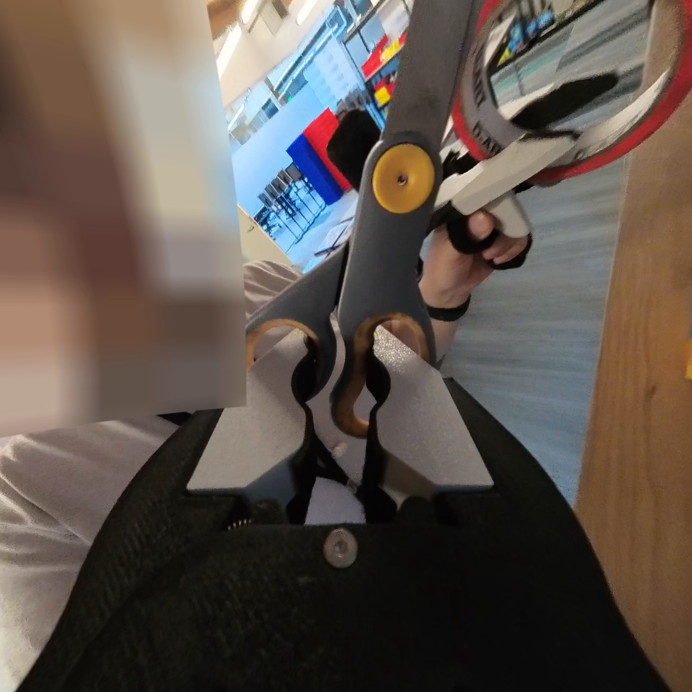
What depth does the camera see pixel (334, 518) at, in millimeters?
~282 millimeters.
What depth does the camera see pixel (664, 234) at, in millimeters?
~266 millimeters.
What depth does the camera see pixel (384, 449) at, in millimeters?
~72 millimeters.
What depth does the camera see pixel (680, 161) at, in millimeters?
~300 millimeters.
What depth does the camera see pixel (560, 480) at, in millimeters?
~1144 millimeters.
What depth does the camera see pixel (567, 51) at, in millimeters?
~3477 millimeters.
